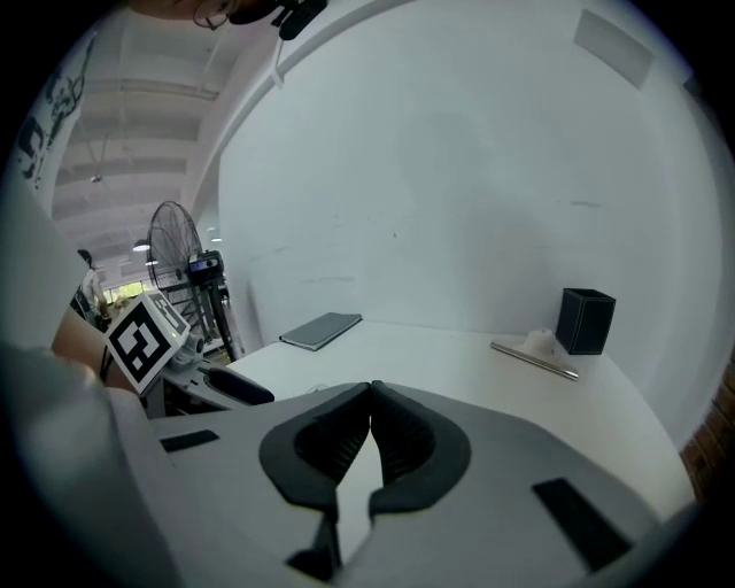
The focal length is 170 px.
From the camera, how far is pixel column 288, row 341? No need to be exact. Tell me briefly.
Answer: Approximately 47 cm.
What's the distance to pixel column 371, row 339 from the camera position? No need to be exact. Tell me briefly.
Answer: Depth: 46 cm.
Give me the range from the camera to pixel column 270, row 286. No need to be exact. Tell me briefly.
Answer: Approximately 90 cm.
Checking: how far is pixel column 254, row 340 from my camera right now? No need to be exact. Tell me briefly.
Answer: Looks like 126 cm.
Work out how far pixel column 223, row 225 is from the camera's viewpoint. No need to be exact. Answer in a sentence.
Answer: Pixel column 223, row 225 sits about 123 cm away.
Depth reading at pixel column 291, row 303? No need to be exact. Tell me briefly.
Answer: Somewhere near 82 cm.
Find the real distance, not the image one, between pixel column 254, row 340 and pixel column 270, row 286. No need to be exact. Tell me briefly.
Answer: approx 68 cm
